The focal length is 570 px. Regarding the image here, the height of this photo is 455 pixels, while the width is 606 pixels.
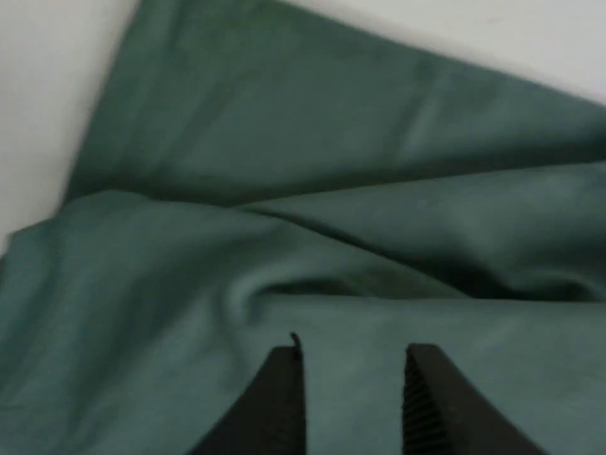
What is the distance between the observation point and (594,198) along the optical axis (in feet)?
0.833

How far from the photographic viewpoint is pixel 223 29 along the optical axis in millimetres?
280

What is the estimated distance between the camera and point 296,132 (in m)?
0.272

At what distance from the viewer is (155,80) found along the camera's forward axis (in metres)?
0.287

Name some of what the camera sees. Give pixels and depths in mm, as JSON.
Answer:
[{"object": "green cloth", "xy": [297, 158], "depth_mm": 269}]

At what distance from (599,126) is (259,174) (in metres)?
0.157

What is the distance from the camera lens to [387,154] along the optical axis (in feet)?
0.859

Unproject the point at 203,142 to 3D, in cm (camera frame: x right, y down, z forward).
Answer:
(-4.8, -4.1, 27.9)

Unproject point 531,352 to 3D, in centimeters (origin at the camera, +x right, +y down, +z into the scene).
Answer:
(10.3, 5.6, 25.3)

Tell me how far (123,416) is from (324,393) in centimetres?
8.7

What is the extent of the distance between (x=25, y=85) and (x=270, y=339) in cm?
18.4

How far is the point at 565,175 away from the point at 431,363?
7.28 inches

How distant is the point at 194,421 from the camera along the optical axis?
0.830 feet

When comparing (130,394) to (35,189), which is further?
(35,189)

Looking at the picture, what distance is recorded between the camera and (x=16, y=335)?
0.868 feet

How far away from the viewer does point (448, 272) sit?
0.258 metres
